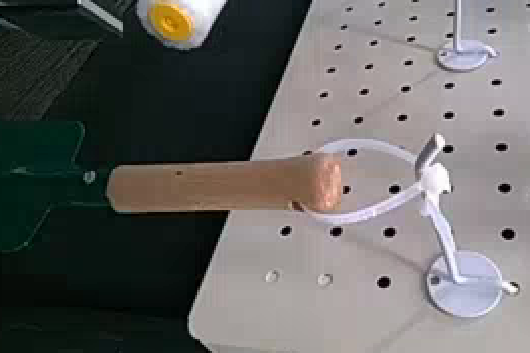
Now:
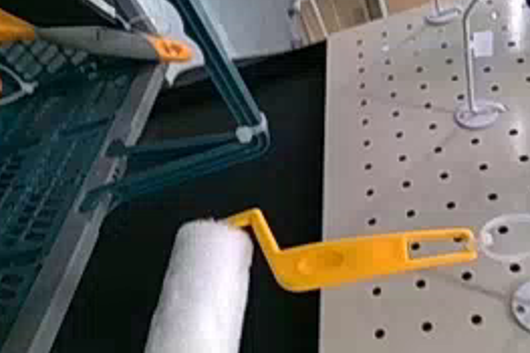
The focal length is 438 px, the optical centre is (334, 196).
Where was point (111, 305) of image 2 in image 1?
[124, 64]
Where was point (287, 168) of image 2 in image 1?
out of view
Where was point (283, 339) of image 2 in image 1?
[256, 86]
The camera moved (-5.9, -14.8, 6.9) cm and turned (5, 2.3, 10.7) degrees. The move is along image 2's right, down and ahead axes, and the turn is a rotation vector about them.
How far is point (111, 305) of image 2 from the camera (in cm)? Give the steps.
Match in image 1: (124, 64)
Lens distortion: small
With the camera's turn undone = (124, 64) rotated by (-5, -2.3, -10.7) degrees = (89, 145)
Parallax in y = 145 - 305 = -160 px
Pixels from centre = 145 - 196 = -51 px
Depth = (focal length · move down - pixels from centre · move ahead) / parallax = (438 · (-14.8) - (-51) · 6.9) / (-160) = (-6482.4 - (-351.9)) / (-160) = -6130.5 / (-160) = 38.3 cm
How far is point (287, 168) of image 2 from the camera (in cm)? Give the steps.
Match in image 1: out of view, so can't triangulate
Estimated depth ≈ 42.5 cm
